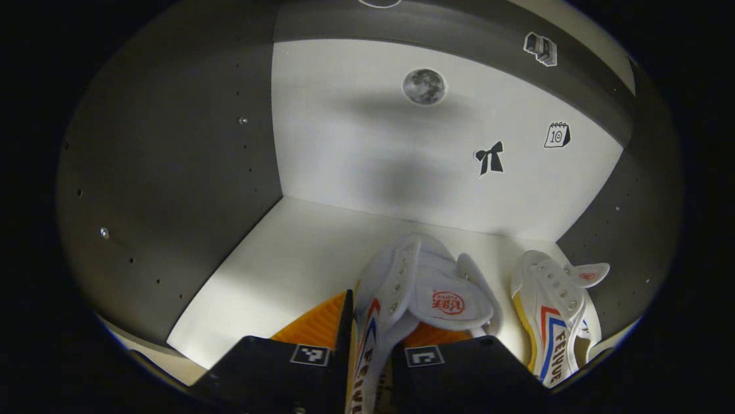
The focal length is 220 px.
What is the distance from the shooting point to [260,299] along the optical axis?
15.2 cm

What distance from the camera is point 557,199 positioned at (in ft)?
0.69

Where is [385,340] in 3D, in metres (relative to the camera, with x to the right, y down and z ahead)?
(0.007, 0.069, 0.078)

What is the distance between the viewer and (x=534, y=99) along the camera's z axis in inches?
5.06

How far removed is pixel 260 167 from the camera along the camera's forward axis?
218mm

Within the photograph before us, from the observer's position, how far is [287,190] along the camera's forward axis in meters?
0.29

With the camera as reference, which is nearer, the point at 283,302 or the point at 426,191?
the point at 283,302

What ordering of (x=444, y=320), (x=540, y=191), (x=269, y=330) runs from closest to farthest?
(x=444, y=320)
(x=269, y=330)
(x=540, y=191)

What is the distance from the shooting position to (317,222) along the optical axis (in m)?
0.26

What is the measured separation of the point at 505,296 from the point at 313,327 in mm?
207

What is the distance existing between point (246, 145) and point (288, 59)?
0.351 ft

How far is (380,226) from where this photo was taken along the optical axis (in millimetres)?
270

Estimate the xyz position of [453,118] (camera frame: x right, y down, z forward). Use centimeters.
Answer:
(8.0, -9.4, 17.1)

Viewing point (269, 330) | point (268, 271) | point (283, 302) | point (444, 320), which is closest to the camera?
point (444, 320)

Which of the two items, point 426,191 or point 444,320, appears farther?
point 426,191

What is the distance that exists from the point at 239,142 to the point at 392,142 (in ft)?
0.50

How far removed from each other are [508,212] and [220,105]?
1.158ft

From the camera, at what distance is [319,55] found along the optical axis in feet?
0.46

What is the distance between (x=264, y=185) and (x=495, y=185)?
0.923ft

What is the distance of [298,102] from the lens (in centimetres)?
18.4

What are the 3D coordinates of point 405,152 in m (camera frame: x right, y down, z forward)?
(0.039, -0.065, 0.211)

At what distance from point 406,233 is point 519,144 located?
0.18 m

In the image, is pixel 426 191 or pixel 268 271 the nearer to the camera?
pixel 268 271
